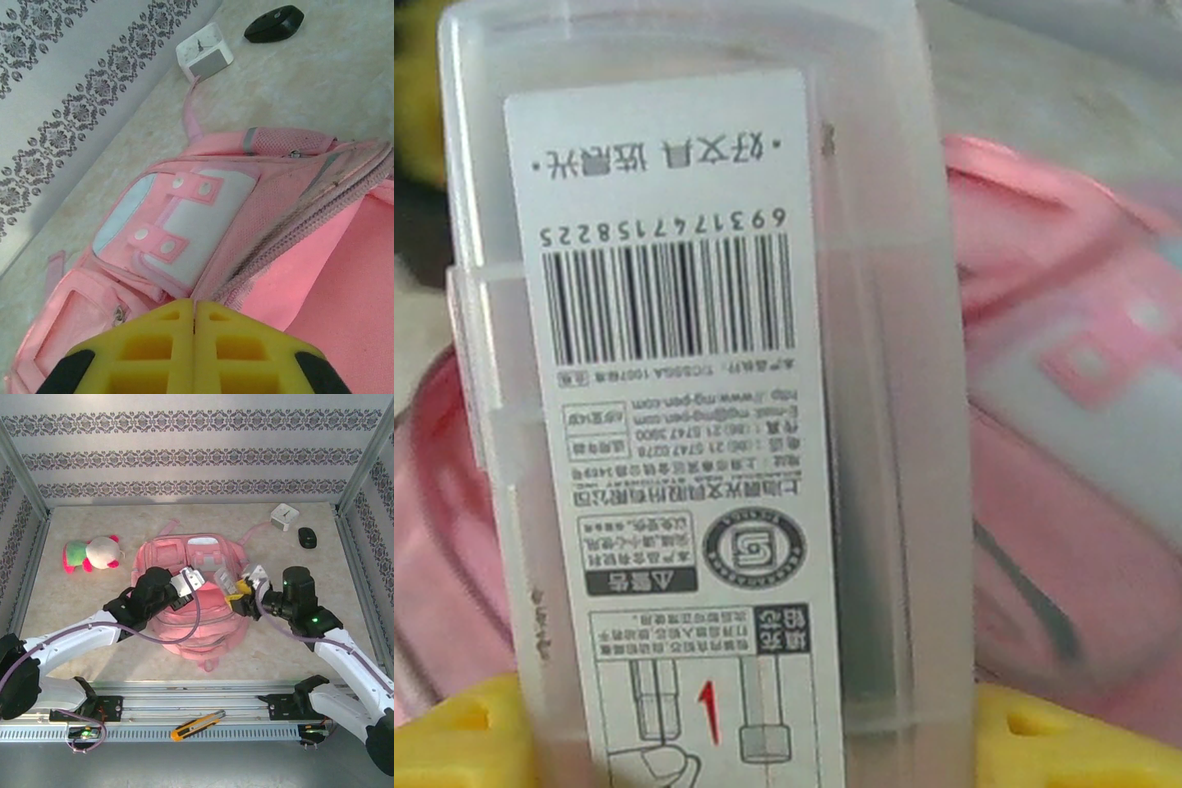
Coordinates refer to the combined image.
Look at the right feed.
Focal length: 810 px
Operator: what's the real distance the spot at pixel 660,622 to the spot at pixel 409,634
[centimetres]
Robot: About 17.8 cm.
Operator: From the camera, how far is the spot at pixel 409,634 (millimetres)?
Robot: About 213 mm.
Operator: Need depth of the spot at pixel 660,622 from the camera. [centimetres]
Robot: About 6.8 cm.
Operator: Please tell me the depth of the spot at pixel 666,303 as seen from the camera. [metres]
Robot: About 0.065 m.
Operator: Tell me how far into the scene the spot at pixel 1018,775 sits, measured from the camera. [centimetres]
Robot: About 7.0 cm.
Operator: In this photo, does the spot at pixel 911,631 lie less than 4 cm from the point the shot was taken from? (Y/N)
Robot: N.
